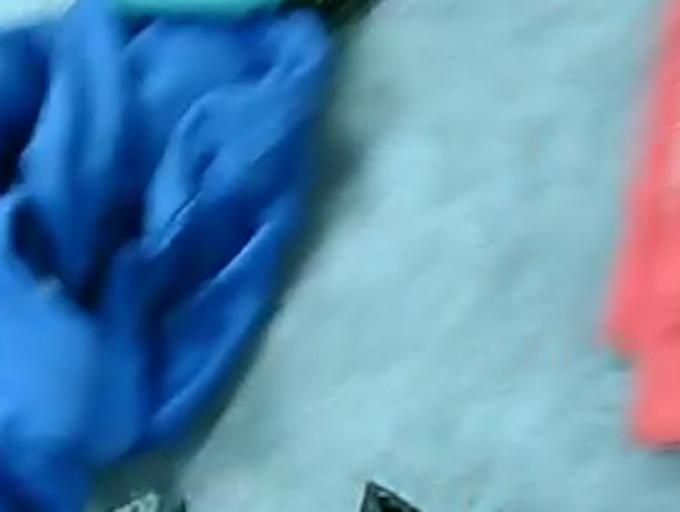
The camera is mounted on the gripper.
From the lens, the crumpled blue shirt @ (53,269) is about 11.5 inches away.
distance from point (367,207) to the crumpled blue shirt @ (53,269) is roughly 3.7 inches
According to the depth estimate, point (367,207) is 13.1 inches from the camera.
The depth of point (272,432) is 12.3 inches.
